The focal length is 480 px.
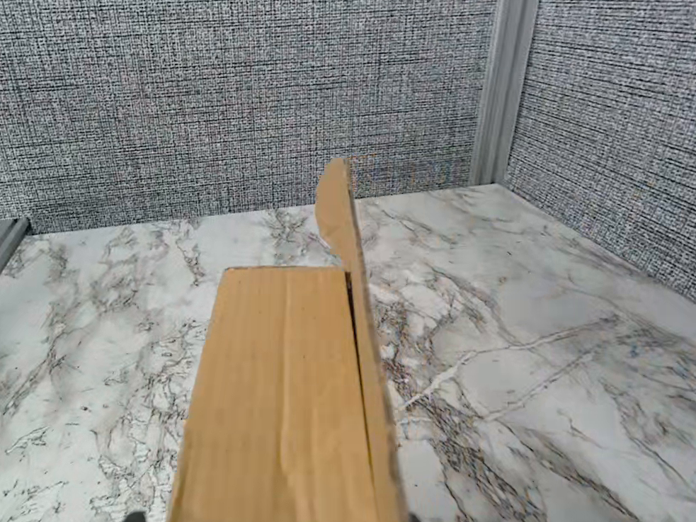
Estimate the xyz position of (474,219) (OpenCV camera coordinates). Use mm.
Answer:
(171, -53, 709)

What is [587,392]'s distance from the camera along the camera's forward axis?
411 mm

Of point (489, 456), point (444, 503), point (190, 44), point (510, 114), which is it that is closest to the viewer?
point (444, 503)

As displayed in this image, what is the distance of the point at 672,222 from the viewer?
561mm

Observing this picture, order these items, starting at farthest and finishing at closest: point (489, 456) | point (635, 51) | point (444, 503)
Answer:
point (635, 51)
point (489, 456)
point (444, 503)

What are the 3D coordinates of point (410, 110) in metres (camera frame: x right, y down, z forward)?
(0.093, -0.226, 0.798)

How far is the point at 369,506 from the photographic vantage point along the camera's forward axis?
8.8 centimetres

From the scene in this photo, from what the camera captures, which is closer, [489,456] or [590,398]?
[489,456]

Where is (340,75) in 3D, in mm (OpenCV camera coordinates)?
(-17, -263, 738)

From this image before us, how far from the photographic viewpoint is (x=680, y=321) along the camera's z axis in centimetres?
50.5

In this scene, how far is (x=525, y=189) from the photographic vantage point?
2.577ft

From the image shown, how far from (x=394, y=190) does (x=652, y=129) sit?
14.44 inches

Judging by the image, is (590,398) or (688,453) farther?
(590,398)

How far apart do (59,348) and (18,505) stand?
16.8 cm

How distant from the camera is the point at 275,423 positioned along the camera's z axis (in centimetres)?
10.5

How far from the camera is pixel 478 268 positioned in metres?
0.590

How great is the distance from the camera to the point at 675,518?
31.7 centimetres

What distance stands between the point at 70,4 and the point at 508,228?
0.642 metres

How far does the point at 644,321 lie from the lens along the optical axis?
501 millimetres

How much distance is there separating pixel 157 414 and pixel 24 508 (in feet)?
0.345

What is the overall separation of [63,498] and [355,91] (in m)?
0.641

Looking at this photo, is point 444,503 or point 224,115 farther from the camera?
point 224,115

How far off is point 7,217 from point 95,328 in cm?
35.2
